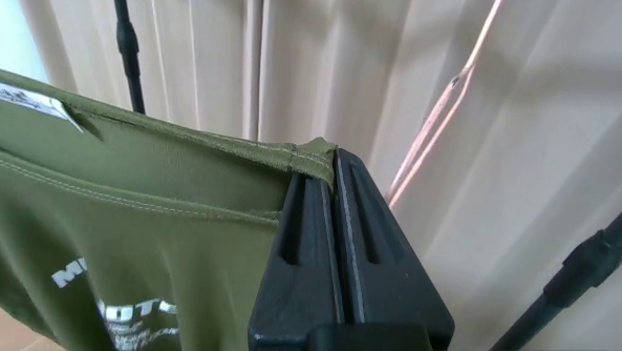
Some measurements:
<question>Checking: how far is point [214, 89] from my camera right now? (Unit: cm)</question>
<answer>74.6</answer>
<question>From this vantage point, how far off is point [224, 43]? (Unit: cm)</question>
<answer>68.7</answer>
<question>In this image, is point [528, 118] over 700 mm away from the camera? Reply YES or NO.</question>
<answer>NO.</answer>
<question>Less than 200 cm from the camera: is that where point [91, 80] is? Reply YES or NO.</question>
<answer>YES.</answer>
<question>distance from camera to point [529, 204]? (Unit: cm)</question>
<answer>56.1</answer>
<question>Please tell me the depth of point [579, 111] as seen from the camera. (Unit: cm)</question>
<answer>45.8</answer>
